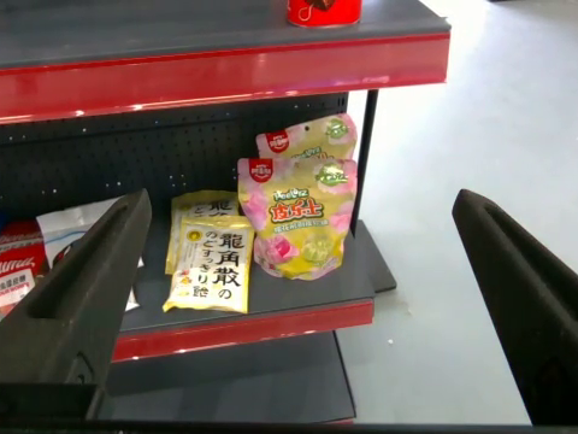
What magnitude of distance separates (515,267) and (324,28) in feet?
0.965

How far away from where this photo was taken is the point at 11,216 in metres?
0.760

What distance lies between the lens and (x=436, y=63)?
0.342 metres

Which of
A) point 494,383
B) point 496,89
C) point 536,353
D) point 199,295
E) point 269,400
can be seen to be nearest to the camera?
point 536,353

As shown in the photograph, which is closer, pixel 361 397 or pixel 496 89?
pixel 361 397

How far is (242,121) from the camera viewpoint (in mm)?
711

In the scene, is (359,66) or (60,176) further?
(60,176)

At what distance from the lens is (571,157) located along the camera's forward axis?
5.804 ft

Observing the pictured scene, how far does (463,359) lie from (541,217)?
0.716 m

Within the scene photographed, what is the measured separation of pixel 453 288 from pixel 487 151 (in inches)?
29.99

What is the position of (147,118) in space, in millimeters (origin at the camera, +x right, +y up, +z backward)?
(-243, 169, -670)

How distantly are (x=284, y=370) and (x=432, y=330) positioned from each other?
20.10 inches

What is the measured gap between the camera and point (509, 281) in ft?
0.322

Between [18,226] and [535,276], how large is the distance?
2.837 ft

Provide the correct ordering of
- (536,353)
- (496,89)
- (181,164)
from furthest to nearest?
(496,89), (181,164), (536,353)

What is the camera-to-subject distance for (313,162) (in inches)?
23.10

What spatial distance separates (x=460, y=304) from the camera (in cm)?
128.4

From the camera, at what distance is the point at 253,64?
0.318 meters

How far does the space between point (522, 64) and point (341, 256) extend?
7.100ft

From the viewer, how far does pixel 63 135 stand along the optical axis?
2.177ft

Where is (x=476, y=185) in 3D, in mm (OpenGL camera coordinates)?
(755, 128, -1633)

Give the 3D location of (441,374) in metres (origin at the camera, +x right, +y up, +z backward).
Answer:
(0.429, -0.445, -1.136)

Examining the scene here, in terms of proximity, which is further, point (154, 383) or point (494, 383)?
point (494, 383)
